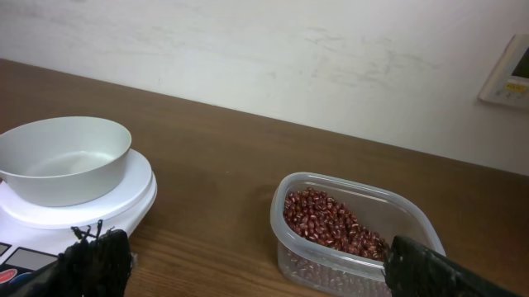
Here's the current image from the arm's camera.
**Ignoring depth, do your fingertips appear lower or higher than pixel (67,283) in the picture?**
Higher

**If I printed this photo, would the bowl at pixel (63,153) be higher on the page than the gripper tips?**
Yes

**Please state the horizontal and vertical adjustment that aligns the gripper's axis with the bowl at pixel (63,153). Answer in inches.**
Left: 9.4 inches / down: 2.6 inches

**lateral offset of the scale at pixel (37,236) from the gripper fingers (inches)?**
Left: 8.2 inches

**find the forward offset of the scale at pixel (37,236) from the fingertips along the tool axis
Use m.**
0.115 metres

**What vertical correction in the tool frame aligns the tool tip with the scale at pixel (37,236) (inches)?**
Down: 4.1 inches

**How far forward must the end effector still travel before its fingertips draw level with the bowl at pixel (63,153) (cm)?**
21.1 centimetres

